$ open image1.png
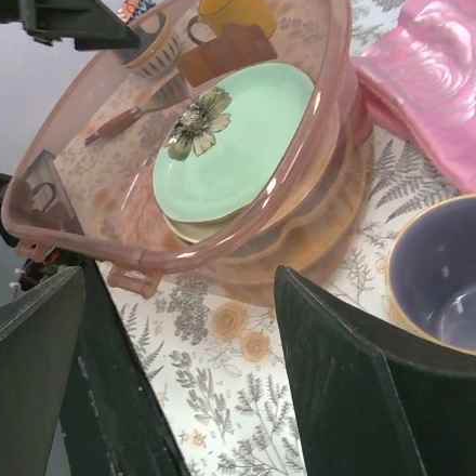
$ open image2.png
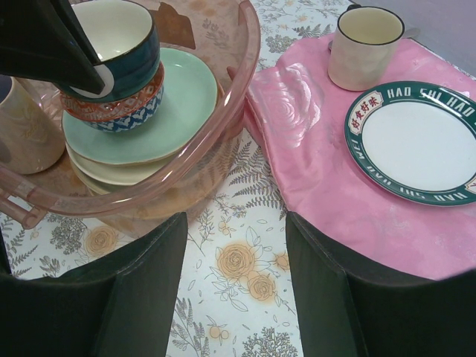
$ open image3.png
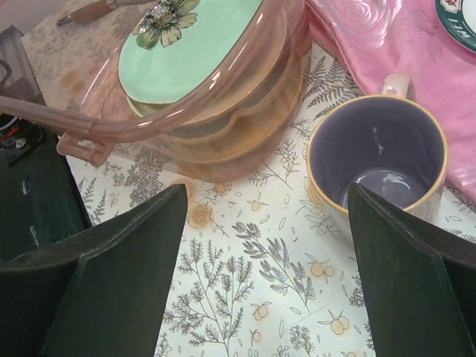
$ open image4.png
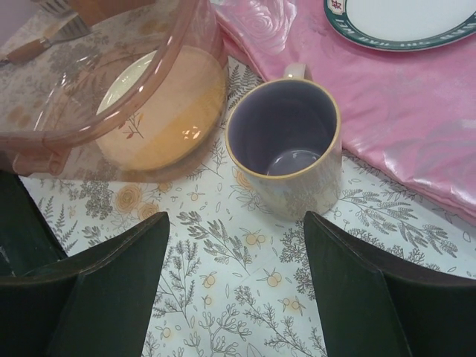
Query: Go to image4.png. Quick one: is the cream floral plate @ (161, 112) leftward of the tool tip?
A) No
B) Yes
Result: B
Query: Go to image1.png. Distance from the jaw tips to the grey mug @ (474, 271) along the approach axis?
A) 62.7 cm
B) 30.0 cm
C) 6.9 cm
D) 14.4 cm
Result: C
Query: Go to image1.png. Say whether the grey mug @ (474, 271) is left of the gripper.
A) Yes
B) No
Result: B
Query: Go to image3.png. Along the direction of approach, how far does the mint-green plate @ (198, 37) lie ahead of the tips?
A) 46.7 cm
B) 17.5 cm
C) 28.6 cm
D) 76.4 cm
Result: C
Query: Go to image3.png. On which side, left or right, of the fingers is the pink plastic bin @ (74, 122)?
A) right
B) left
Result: B
